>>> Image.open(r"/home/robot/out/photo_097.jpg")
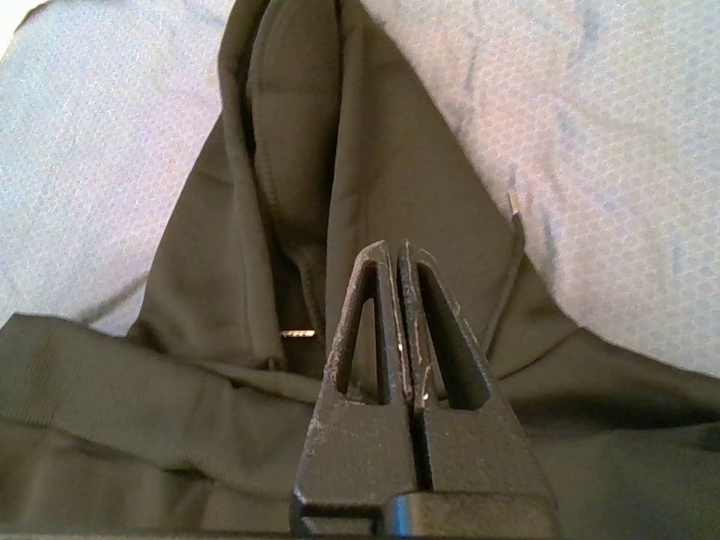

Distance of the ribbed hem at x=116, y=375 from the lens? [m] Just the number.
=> 0.277
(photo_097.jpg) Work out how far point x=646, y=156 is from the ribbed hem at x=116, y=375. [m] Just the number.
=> 0.331
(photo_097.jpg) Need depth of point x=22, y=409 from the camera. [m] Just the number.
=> 0.280
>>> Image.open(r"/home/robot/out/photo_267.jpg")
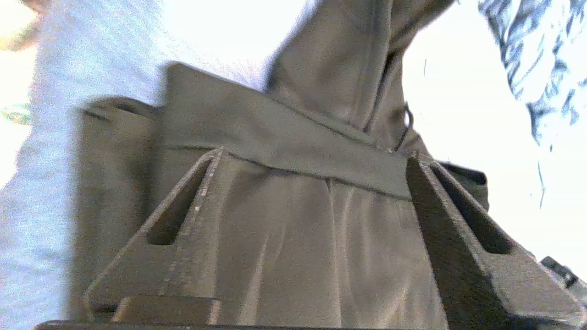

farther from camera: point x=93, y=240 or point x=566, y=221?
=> point x=566, y=221
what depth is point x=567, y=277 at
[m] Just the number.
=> 0.346
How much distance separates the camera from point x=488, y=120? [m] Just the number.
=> 0.741
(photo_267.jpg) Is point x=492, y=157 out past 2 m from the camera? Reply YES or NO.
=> NO.
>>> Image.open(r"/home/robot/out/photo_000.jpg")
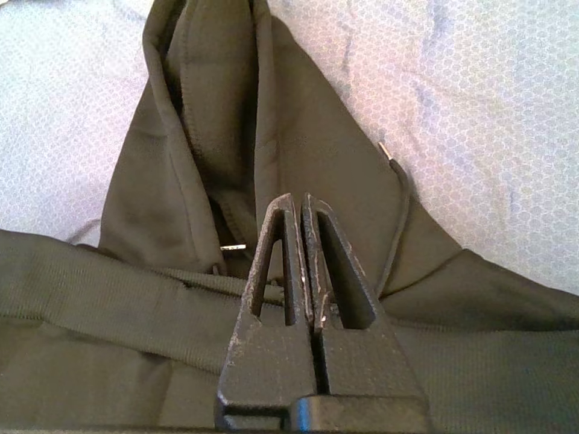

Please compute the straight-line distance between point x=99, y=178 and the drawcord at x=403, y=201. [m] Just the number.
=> 0.257
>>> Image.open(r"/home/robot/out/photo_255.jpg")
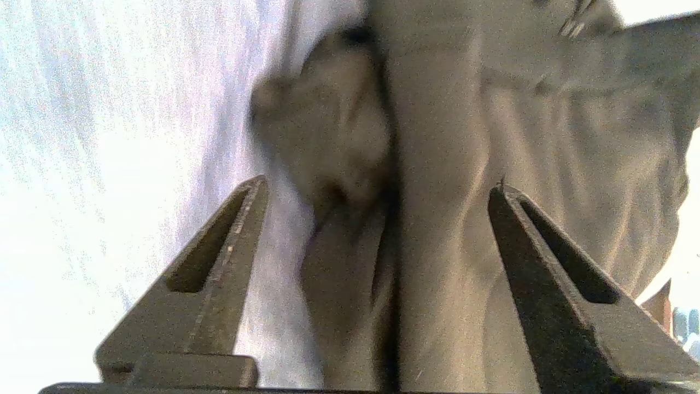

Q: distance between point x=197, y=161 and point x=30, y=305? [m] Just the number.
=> 0.073
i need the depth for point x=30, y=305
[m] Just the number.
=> 0.117
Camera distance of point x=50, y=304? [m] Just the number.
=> 0.119
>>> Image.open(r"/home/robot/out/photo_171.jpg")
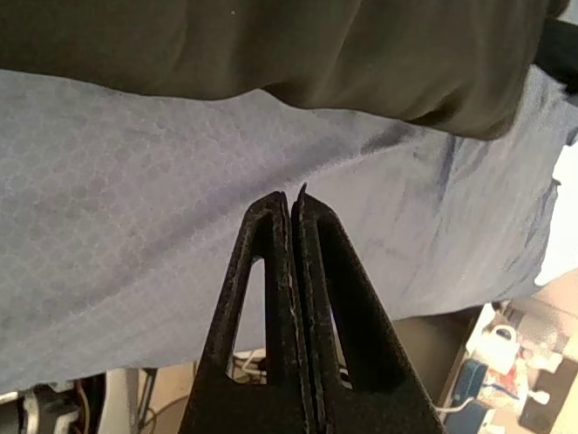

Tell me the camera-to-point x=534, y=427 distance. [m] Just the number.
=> 1.586
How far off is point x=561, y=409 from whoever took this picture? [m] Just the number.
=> 1.570
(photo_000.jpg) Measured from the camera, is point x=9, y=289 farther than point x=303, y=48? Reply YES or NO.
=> NO.
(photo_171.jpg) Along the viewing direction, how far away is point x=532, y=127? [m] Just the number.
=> 0.773
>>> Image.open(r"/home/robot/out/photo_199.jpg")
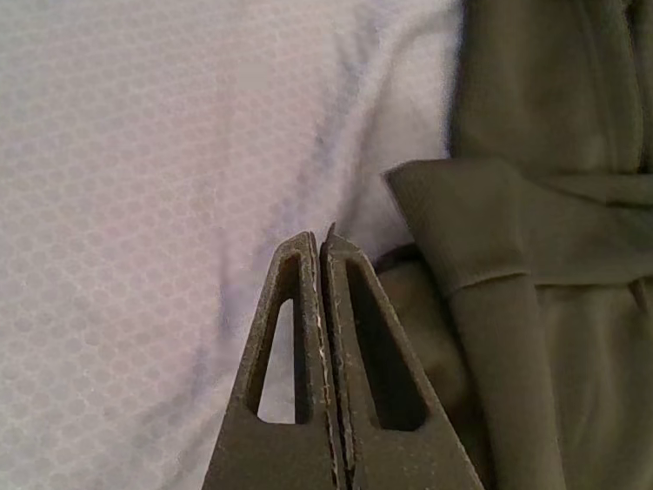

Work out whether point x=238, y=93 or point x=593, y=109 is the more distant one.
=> point x=593, y=109
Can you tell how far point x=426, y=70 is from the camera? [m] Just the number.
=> 0.335
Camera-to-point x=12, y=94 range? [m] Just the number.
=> 0.232
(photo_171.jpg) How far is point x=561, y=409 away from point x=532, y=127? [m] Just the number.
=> 1.102
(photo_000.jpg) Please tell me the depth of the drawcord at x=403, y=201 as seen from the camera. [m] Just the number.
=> 0.266
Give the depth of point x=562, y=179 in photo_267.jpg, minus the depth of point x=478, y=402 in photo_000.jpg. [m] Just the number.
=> 0.838
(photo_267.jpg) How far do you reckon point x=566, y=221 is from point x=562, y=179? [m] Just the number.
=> 0.147
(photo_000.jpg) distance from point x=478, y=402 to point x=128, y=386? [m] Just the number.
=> 0.198
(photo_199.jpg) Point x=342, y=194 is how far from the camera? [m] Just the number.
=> 0.283
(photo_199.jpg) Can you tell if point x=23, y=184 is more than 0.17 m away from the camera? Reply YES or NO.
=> YES.
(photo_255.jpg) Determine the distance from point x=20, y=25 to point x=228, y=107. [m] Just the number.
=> 0.068
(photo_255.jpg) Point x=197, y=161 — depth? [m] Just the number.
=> 0.145
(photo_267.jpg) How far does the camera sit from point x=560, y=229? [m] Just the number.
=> 0.975
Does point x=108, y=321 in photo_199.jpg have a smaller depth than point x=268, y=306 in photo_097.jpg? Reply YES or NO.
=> YES.
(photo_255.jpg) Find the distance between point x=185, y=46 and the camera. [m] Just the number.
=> 0.142
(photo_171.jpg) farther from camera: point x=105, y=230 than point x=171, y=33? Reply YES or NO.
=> YES.
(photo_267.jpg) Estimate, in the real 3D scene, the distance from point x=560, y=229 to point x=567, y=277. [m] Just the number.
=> 0.849
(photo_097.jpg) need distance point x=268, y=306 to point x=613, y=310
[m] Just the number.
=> 0.186
